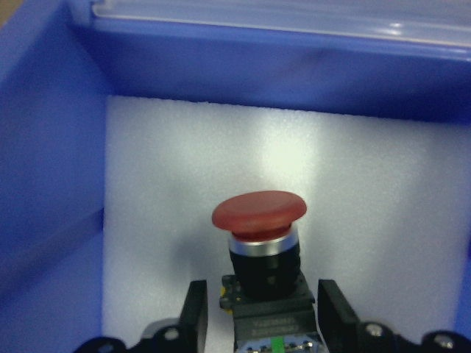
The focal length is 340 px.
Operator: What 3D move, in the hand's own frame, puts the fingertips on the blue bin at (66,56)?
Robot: left 69 mm, up 102 mm and back 34 mm
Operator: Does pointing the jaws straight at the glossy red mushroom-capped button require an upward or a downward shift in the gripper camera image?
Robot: up
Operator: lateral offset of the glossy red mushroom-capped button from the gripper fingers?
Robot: left 3 mm
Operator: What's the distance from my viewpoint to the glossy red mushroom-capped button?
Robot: 132 mm
